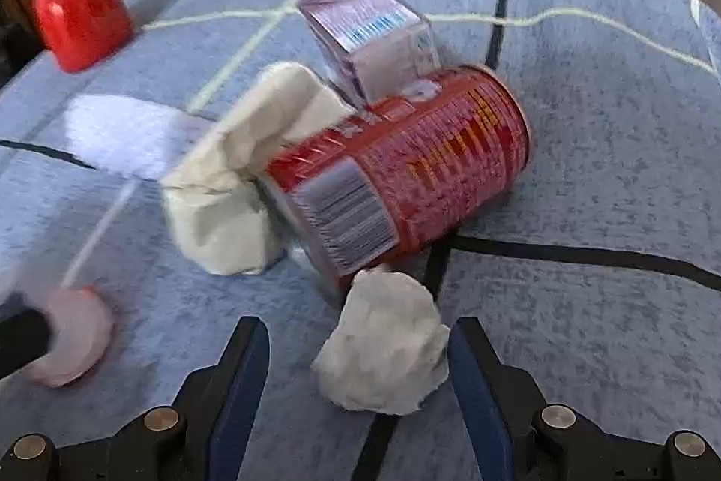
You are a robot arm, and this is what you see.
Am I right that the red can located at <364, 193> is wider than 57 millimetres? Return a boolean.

false

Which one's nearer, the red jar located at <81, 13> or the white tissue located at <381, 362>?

the white tissue

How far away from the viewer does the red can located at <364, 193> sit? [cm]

12.7 centimetres

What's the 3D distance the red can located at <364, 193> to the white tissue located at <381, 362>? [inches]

1.8 inches

